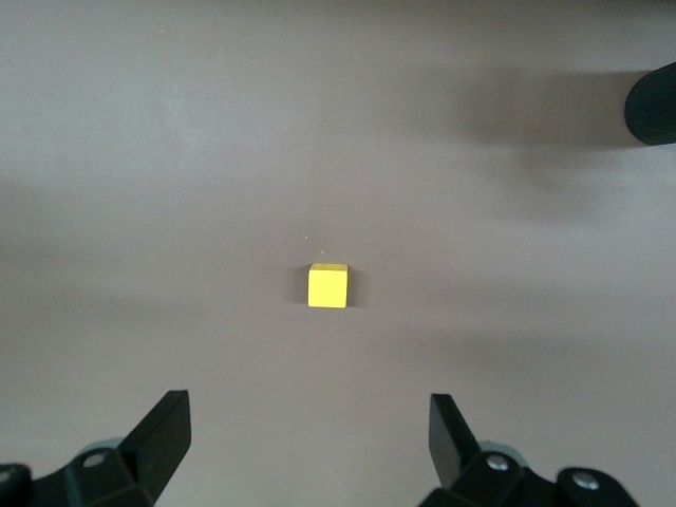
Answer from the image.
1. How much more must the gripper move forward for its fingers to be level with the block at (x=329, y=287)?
about 369 mm
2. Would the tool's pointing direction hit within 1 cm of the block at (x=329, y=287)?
no
